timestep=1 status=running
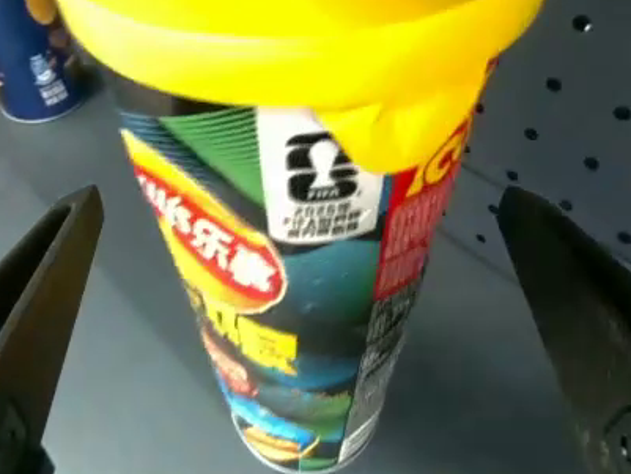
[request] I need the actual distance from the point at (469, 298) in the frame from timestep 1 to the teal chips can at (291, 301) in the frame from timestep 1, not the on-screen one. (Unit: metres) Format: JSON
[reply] {"result_m": 0.193}
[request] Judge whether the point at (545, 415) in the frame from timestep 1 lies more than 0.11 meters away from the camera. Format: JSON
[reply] {"result": true}
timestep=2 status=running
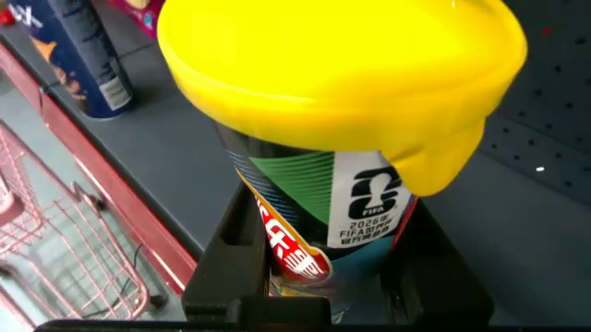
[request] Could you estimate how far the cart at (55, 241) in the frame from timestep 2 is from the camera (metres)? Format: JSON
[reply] {"result_m": 1.225}
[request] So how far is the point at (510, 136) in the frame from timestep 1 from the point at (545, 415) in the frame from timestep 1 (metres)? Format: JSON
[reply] {"result_m": 0.121}
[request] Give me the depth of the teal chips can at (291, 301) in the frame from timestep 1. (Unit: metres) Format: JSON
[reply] {"result_m": 0.096}
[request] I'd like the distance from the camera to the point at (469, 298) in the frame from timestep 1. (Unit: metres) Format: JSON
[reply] {"result_m": 0.270}
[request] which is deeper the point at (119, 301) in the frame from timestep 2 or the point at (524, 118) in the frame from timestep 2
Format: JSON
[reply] {"result": "point at (119, 301) in the frame from timestep 2"}
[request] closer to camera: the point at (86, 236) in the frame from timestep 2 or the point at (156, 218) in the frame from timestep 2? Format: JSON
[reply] {"result": "point at (156, 218) in the frame from timestep 2"}
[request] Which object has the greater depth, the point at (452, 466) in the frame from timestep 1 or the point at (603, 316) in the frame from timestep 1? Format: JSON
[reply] {"result": "point at (452, 466) in the frame from timestep 1"}
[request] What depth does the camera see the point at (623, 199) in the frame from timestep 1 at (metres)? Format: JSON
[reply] {"result_m": 0.218}
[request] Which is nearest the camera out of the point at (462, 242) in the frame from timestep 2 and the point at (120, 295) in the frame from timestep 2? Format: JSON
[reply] {"result": "point at (462, 242) in the frame from timestep 2"}
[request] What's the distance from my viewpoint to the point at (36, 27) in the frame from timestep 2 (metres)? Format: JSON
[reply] {"result_m": 0.266}
